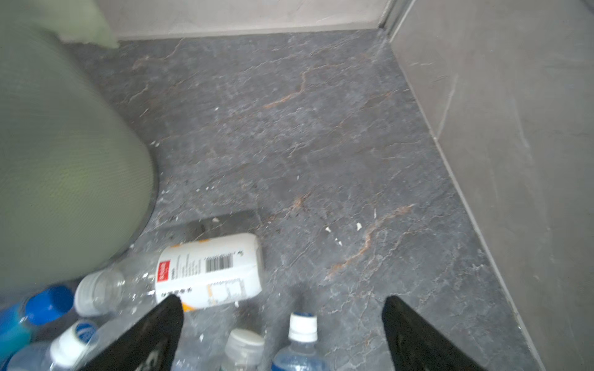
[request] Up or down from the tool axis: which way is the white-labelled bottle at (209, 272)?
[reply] down
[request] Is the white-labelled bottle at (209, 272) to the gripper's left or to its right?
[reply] left
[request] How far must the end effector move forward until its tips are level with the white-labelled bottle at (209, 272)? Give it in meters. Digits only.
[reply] 0.087
